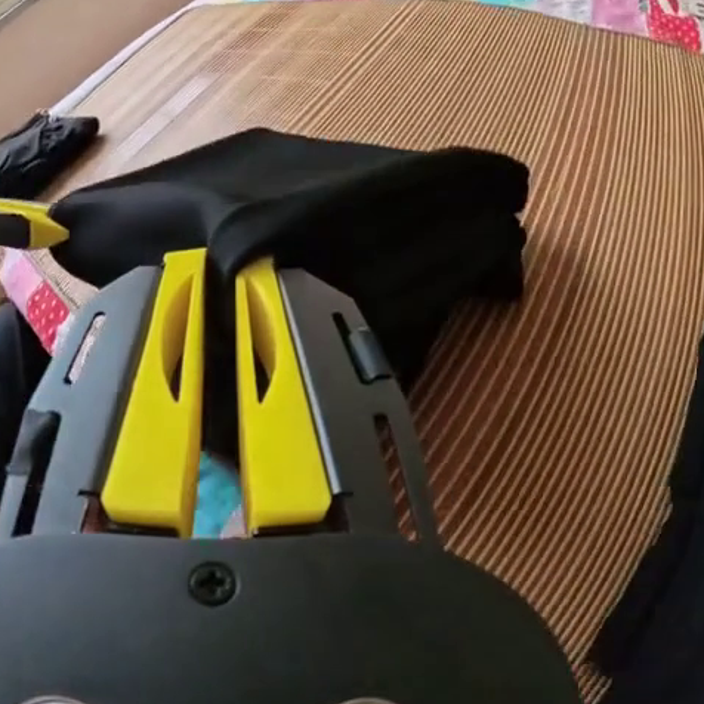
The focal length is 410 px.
What is the distance between the camera and point (549, 510)?
301 mm
depth of point (34, 15)
829 mm
Depth difference? point (6, 107) vs. point (524, 525).
631 mm
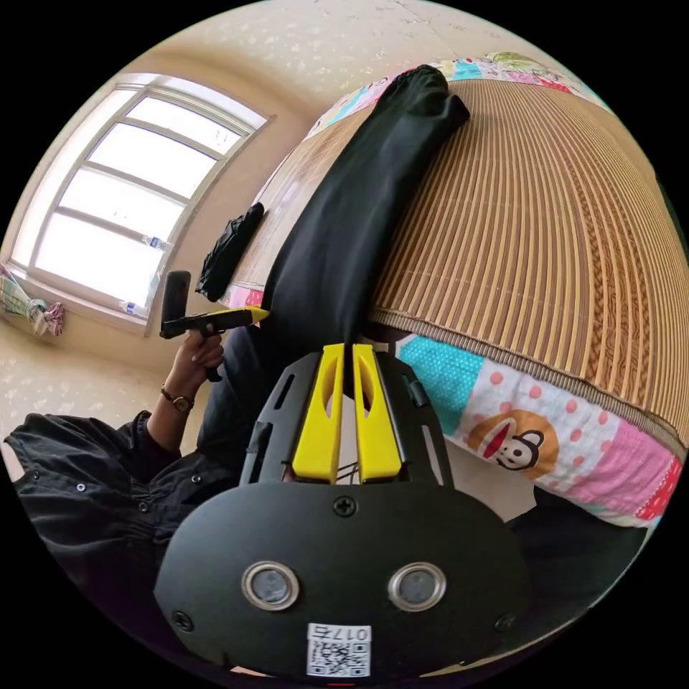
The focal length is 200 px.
What is the distance between the camera and point (464, 325)?
132 mm
depth of point (166, 344)
1110 mm
Depth difference? point (411, 225) vs. point (504, 312).
61 mm
